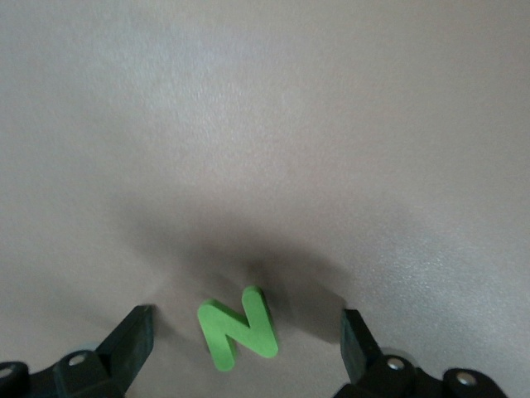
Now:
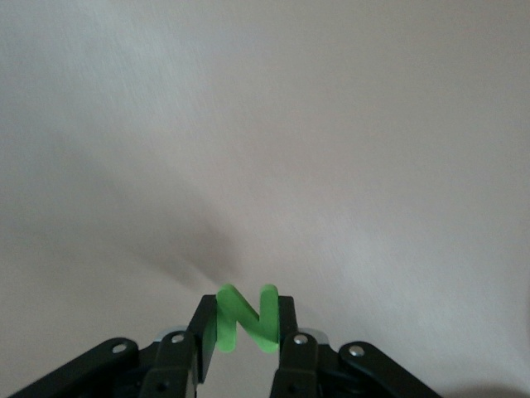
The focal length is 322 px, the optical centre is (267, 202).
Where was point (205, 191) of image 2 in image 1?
out of view
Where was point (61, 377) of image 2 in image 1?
on the gripper
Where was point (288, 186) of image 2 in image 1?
out of view
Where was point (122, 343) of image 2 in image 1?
on the gripper
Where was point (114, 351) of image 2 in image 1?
on the gripper
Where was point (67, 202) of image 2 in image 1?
out of view
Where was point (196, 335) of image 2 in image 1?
on the gripper
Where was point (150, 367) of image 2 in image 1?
on the gripper
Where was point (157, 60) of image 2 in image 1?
[484, 347]
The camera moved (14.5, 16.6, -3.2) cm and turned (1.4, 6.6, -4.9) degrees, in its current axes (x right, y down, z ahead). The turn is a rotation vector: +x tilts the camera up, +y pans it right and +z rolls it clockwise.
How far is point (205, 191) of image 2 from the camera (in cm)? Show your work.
Same point in image 1: out of view, so can't triangulate
Depth ≈ 20.1 cm
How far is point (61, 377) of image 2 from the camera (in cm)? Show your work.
Same point in image 1: it moves with the camera, so can't triangulate
Depth ≈ 9.9 cm
